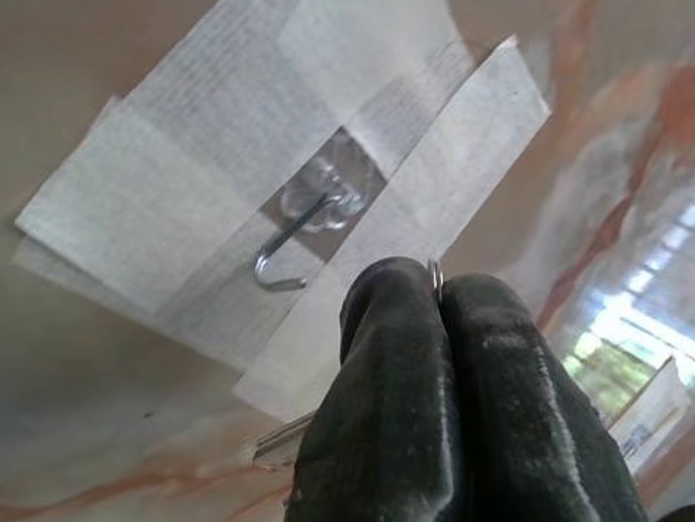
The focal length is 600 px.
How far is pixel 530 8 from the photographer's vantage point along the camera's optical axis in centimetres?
13.0

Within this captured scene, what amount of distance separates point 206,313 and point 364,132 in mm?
50

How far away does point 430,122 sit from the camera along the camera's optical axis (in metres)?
0.133

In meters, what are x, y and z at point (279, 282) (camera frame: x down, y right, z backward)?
(0.005, -0.015, -0.133)

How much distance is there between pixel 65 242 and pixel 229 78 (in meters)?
0.040

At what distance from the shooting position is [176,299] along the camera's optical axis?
0.121m

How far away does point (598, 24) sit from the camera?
14.5 cm

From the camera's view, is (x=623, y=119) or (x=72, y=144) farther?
(x=623, y=119)

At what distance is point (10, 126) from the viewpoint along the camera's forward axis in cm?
9.2

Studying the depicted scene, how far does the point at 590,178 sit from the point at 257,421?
0.394ft

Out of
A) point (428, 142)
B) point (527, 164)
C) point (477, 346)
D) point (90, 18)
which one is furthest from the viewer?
point (527, 164)

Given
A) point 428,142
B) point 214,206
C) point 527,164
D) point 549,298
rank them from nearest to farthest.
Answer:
point 214,206
point 428,142
point 527,164
point 549,298

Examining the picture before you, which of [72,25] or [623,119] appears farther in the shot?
[623,119]

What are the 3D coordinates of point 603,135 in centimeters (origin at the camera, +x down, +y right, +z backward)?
(-3.7, 7.5, -16.9)

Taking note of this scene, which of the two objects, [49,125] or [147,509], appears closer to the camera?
[49,125]

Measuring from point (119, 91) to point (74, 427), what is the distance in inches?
2.72

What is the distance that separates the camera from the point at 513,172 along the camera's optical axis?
0.513ft

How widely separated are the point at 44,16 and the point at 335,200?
0.206 ft

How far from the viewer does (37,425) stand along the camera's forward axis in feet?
0.390

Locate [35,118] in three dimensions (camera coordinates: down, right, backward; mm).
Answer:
(-22, -47, -93)

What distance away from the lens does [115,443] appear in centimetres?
13.2

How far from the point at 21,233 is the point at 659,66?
0.547ft

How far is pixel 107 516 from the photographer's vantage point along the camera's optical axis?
142 millimetres
